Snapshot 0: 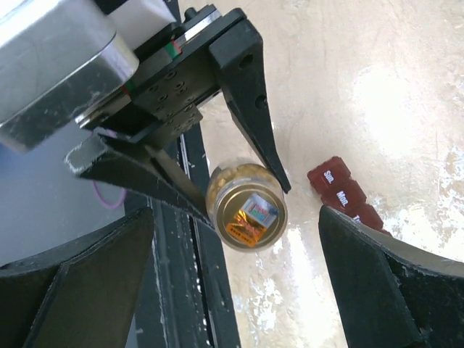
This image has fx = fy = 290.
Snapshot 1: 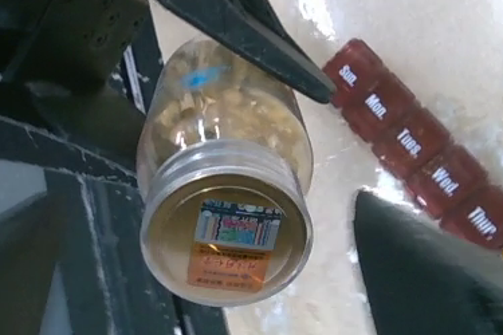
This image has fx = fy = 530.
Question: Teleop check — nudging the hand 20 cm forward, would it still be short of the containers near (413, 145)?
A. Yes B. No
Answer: B

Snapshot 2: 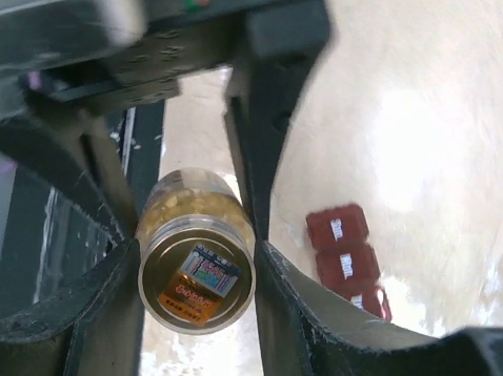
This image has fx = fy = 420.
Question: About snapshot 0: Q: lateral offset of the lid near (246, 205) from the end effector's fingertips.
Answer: right by 0.6 cm

